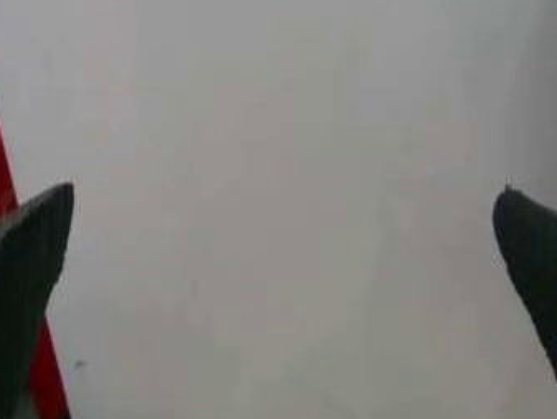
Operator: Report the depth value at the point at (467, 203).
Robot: about 55.7 centimetres
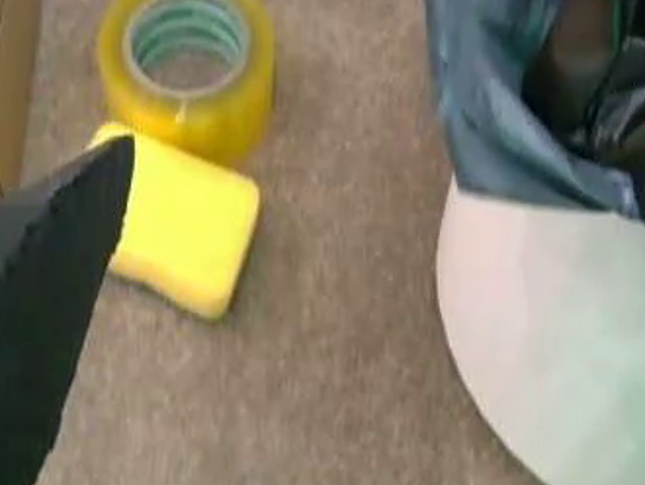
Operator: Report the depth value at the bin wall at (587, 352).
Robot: about 28.1 centimetres
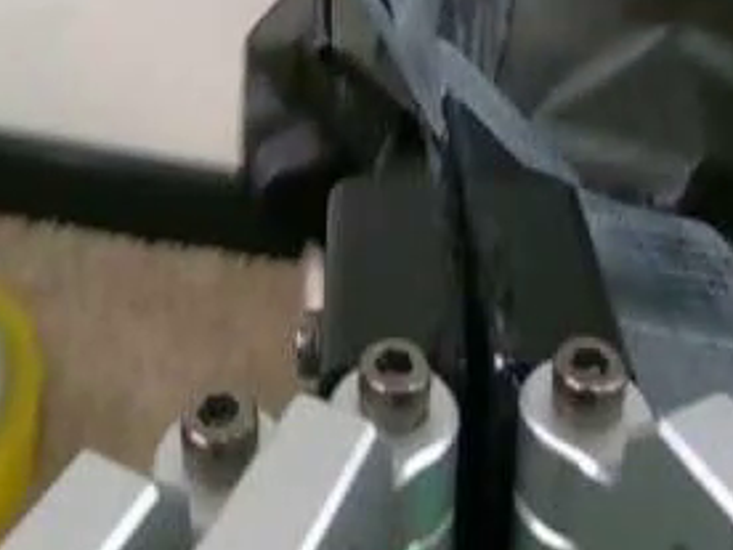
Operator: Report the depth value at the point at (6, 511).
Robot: about 43.9 centimetres
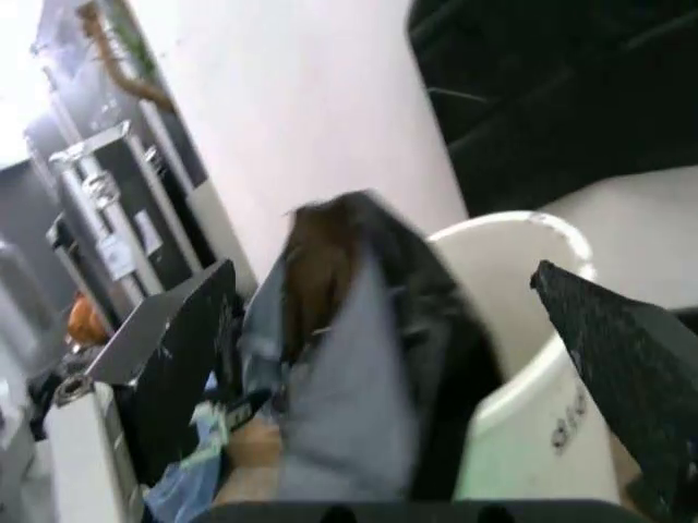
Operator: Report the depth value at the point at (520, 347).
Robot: about 38.2 centimetres
